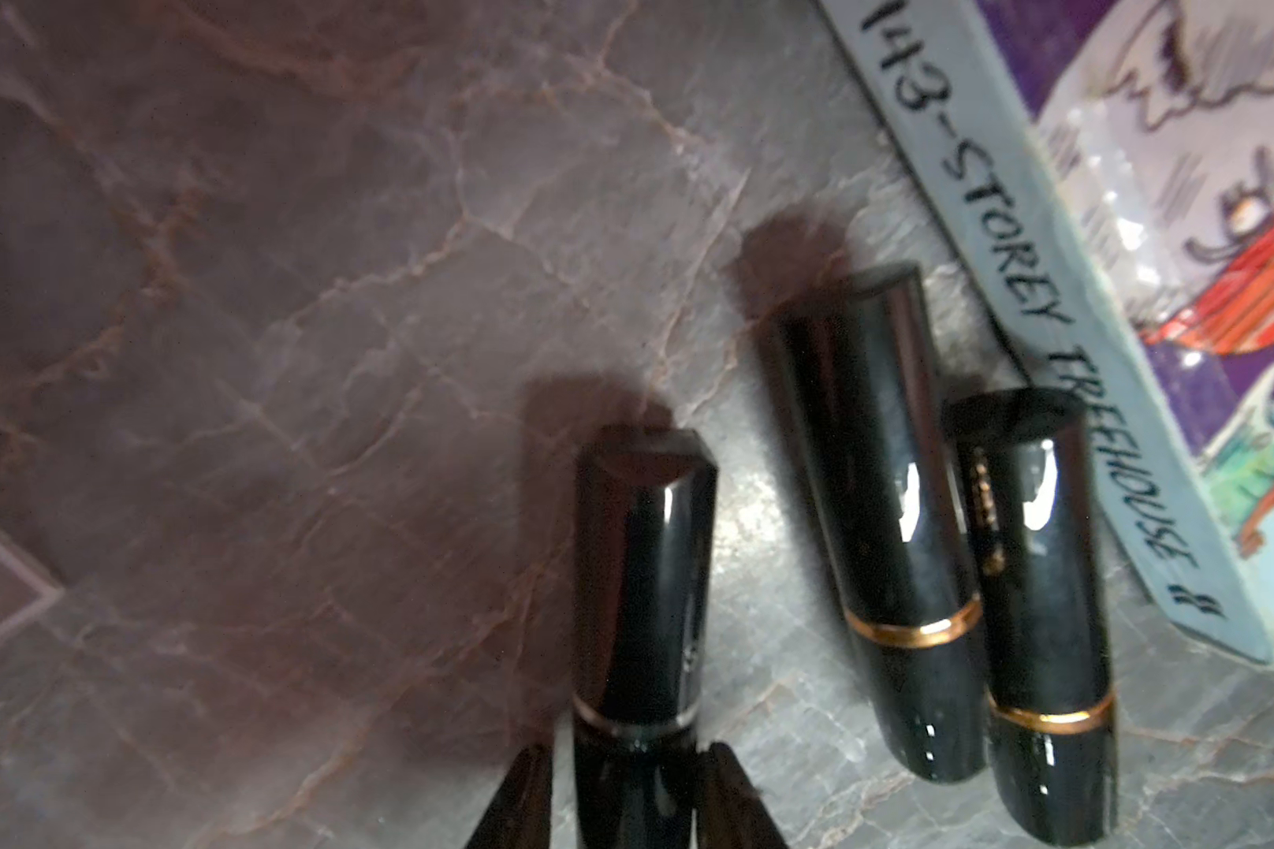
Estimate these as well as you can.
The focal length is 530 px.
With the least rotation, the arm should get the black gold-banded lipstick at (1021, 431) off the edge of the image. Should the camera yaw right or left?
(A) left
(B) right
A
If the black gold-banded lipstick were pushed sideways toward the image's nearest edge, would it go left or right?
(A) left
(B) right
B
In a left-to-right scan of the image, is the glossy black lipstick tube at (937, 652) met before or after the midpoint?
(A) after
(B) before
A
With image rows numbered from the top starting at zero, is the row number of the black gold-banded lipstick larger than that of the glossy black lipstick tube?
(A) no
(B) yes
A
